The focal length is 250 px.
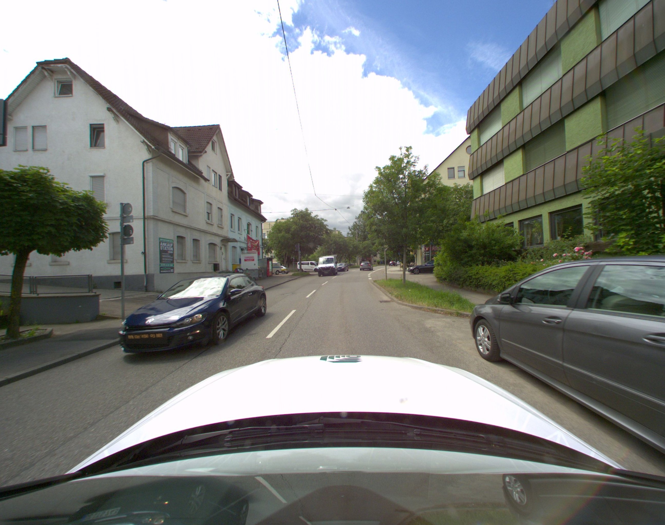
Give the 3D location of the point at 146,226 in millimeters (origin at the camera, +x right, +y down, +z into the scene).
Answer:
(-10269, -1834, 13389)

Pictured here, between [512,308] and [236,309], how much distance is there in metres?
5.37

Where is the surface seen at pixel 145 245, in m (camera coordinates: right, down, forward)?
(-10.27, -0.80, 13.35)

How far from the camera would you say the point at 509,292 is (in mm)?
3514

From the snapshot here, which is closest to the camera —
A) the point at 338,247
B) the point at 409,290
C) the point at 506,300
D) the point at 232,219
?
the point at 506,300

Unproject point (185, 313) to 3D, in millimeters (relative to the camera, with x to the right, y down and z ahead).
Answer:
(-2929, 1001, 4798)

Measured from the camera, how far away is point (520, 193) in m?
11.5

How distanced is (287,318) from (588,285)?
5.78 m

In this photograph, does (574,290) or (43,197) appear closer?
(574,290)

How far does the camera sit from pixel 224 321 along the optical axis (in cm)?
534

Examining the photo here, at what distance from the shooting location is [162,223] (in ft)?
46.6

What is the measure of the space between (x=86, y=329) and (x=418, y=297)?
31.2 feet

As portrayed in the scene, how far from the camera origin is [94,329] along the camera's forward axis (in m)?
6.07

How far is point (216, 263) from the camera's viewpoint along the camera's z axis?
19.9 m

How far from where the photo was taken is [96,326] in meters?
6.58

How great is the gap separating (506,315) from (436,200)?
31.7 feet

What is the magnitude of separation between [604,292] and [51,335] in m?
9.80

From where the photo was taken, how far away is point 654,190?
466cm

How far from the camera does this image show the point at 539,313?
9.07 ft

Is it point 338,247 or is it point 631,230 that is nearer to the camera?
point 631,230

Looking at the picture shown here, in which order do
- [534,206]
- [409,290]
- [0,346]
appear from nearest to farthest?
[0,346] → [409,290] → [534,206]

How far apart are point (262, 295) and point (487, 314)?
6049 mm
